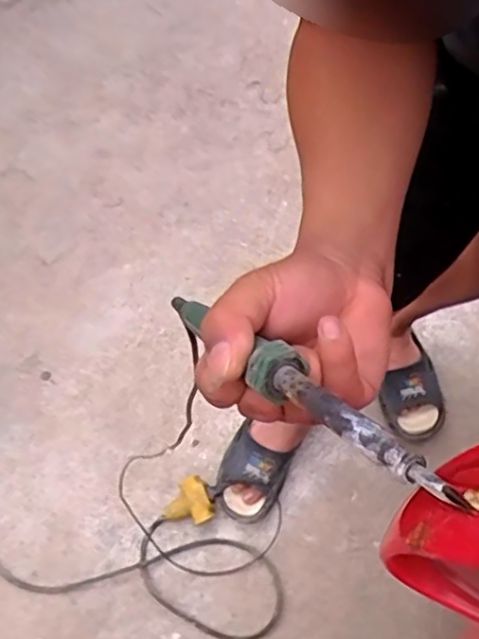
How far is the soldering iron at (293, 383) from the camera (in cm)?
28.9
